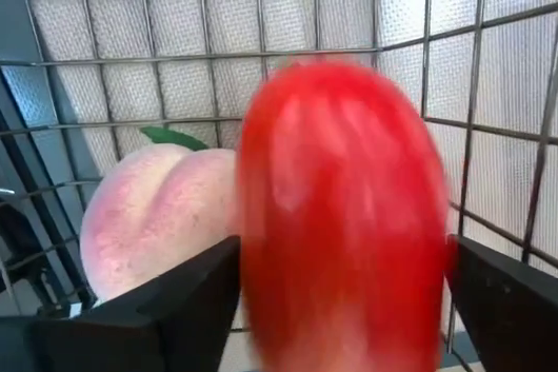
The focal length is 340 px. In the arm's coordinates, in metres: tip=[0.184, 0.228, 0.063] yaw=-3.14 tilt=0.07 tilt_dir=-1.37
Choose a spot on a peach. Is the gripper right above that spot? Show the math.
Peach: pixel (158, 220)
Spot straight below the gripper: (343, 249)
Error right in the picture ≈ -0.061 m
Error up in the picture ≈ 0.007 m
Picture right, in the arm's axes = (cos(yaw), sin(yaw)) = (cos(-3.14), sin(-3.14)) = (-1.000, -0.002)
Picture up, in the arm's axes = (-sin(yaw), cos(yaw)) = (0.002, -1.000)
Move = error right × picture right + error up × picture up = -0.061 × (-1.000, -0.002) + 0.007 × (0.002, -1.000) = (0.061, -0.007) m
Goal = tip + move = (0.184, 0.228) + (0.061, -0.007) = (0.245, 0.221) m
Length of the move = √(0.061² + (-0.007)²) = 0.061 m
Lined up (within 0.02 m)? 0.061 ≥ 0.02, so no
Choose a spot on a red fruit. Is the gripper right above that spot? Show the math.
Red fruit: pixel (335, 211)
Spot straight below the gripper: (343, 249)
Error right in the picture ≈ -0.004 m
Error up in the picture ≈ 0.020 m
Picture right, in the arm's axes = (cos(yaw), sin(yaw)) = (cos(-3.14), sin(-3.14)) = (-1.000, -0.002)
Picture up, in the arm's axes = (-sin(yaw), cos(yaw)) = (0.002, -1.000)
Move = error right × picture right + error up × picture up = -0.004 × (-1.000, -0.002) + 0.020 × (0.002, -1.000) = (0.004, -0.020) m
Goal = tip + move = (0.184, 0.228) + (0.004, -0.020) = (0.188, 0.208) m
Length of the move = √(0.004² + (-0.020)²) = 0.02040 m
Lined up (within 0.02 m)? 0.02040 ≥ 0.02, so no
